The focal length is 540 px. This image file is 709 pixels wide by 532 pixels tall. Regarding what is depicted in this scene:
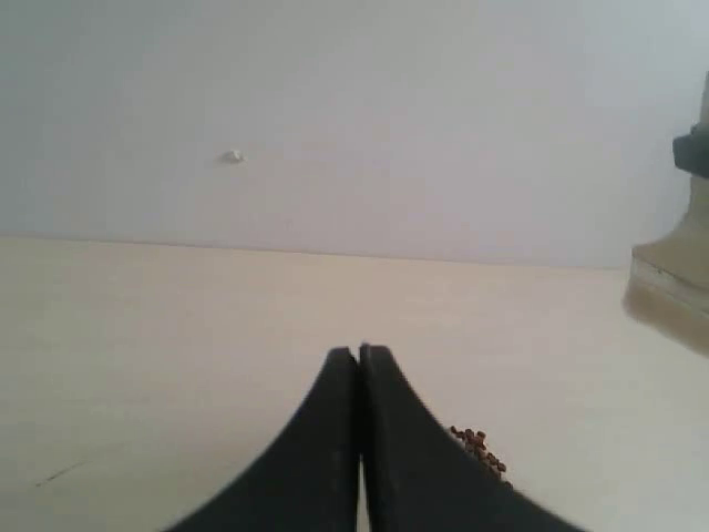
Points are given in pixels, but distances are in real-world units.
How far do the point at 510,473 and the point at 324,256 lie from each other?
1.367 ft

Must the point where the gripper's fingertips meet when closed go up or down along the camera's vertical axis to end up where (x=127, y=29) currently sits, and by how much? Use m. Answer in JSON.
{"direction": "up", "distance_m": 0.258}

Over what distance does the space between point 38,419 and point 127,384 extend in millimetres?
69

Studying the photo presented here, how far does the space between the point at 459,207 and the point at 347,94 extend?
0.25 metres

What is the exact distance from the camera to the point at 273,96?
669 mm

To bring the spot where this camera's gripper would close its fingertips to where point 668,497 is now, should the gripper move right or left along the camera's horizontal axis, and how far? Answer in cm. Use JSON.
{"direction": "right", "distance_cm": 25.9}

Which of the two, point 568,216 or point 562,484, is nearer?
point 562,484

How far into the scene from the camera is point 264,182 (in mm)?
708

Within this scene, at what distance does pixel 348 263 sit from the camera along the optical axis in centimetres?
77.8

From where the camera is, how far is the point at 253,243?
29.27 inches

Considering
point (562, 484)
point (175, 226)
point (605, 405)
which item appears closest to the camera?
point (562, 484)

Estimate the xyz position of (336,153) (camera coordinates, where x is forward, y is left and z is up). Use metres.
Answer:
(0.724, 0.022, 0.117)

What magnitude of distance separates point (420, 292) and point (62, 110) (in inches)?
18.85

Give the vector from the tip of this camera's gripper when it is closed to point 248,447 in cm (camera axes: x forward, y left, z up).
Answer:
(28.7, 7.8, -12.0)

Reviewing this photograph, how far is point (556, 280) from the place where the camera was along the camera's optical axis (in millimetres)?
871

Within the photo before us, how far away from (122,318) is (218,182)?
0.23 m

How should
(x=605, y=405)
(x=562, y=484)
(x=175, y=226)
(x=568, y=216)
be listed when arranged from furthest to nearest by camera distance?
(x=568, y=216)
(x=175, y=226)
(x=605, y=405)
(x=562, y=484)

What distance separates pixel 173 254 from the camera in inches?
26.85

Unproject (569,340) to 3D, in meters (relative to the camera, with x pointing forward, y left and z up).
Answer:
(0.687, -0.272, -0.124)

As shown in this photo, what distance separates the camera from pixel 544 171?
2.777ft

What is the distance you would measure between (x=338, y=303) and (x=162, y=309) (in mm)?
203

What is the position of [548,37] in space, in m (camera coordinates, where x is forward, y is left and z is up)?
(0.758, -0.271, 0.281)

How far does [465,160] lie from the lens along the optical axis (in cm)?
79.5

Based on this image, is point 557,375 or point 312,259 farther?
point 312,259

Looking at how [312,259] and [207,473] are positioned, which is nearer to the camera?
[207,473]

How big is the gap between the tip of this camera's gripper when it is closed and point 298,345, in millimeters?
440

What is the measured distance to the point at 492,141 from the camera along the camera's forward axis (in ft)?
2.61
